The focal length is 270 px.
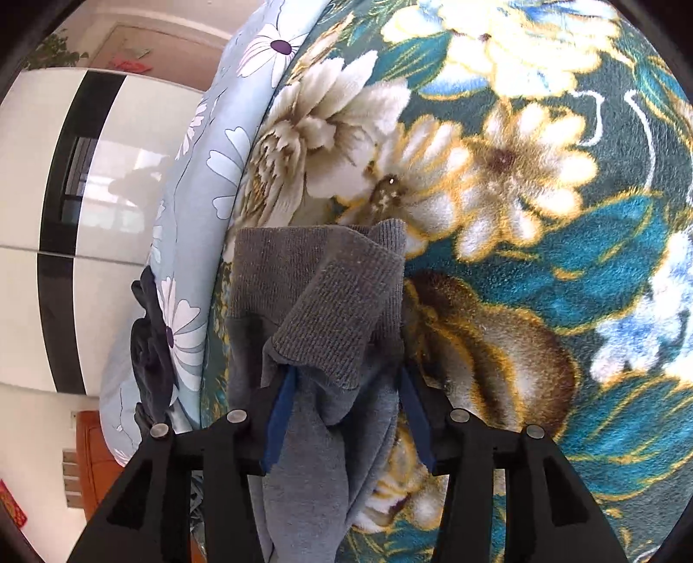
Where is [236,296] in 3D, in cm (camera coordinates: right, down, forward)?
(-6.1, -0.1, 13.9)

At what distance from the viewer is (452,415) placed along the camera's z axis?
0.076 m

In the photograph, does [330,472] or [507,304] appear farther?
[330,472]

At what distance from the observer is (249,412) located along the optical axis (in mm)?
81

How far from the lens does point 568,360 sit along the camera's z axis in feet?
0.229

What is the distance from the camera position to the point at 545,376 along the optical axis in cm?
7.5

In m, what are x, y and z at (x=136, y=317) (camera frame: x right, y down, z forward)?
(-0.873, 0.081, 0.855)

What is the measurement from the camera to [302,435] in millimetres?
112

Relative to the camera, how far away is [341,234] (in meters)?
0.111

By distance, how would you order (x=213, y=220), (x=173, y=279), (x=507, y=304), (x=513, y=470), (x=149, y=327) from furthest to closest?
(x=149, y=327)
(x=173, y=279)
(x=213, y=220)
(x=507, y=304)
(x=513, y=470)

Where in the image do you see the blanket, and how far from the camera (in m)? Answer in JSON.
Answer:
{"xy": [519, 173], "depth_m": 0.085}

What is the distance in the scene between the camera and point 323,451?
0.374 feet

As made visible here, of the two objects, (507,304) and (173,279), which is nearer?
(507,304)

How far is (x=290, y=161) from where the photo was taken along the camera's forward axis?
0.216 m

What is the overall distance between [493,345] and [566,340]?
0.101 ft

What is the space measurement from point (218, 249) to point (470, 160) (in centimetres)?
30.2

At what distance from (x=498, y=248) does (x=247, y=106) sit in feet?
1.056

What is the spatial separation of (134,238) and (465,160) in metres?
1.630
